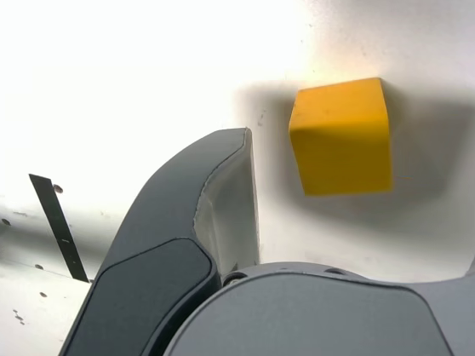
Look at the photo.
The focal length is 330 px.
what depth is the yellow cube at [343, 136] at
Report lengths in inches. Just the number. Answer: 5.4
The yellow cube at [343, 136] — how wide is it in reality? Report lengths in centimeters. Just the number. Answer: 4.0
